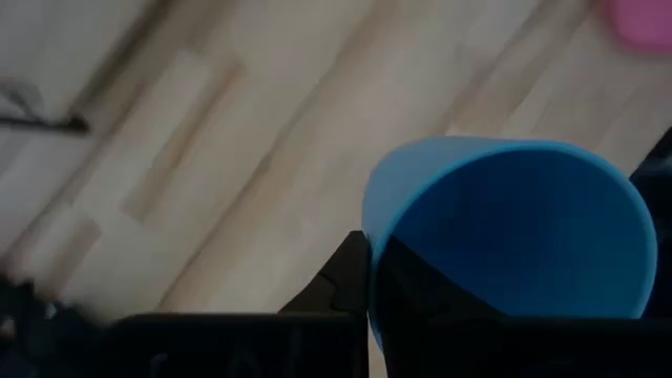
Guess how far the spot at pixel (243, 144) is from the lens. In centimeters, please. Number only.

36.1

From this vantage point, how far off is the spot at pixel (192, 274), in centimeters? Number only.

37.0

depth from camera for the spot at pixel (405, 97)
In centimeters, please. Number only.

36.5

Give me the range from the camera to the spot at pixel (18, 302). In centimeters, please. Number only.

34.8

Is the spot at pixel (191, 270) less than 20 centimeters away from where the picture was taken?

No.

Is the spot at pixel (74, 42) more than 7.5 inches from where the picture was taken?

Yes.

